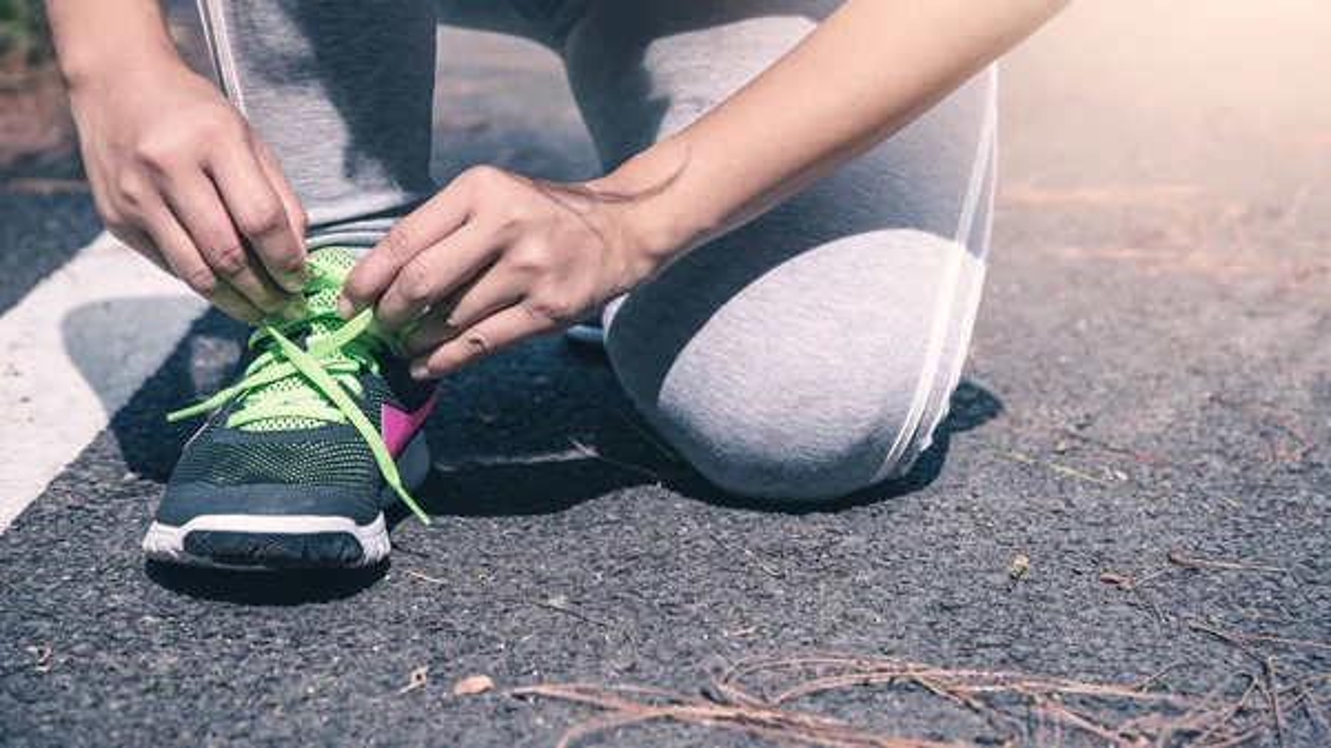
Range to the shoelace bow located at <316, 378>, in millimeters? Around 842 mm.
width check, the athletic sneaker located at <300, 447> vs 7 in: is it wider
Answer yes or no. No.
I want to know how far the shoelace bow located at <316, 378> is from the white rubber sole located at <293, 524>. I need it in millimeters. Around 81 mm.
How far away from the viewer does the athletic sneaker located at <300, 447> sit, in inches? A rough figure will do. Around 32 in.
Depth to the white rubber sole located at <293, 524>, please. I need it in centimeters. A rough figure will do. Around 78 cm.
